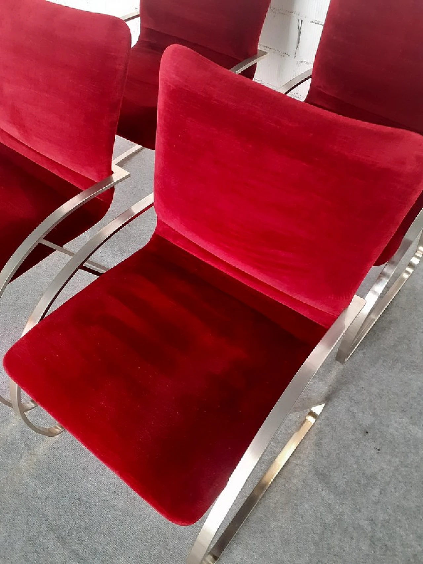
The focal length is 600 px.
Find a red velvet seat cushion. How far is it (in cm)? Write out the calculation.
Position in the image: (160, 375)
Edge pixels: (45, 319), (259, 425)
Span in the image = √((259 − 45)² + (425 − 319)²) = 239 px
Physical span ≈ 46.5 cm
Distance from the camera = focal length × physical span / span in the image = 600 × 46.5 / 239 = 116.7 cm
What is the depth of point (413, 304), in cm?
172.7
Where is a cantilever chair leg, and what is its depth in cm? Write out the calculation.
Position in the image: (58, 288)
Edge pixels: (16, 412), (150, 194)
Span in the image = √((150 − 16)² + (412 − 194)²) = 256 px
Physical span ≈ 53.7 cm
Distance from the camera = focal length × physical span / span in the image = 600 × 53.7 / 256 = 125.9 cm
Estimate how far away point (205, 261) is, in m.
1.371
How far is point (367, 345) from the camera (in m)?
1.644
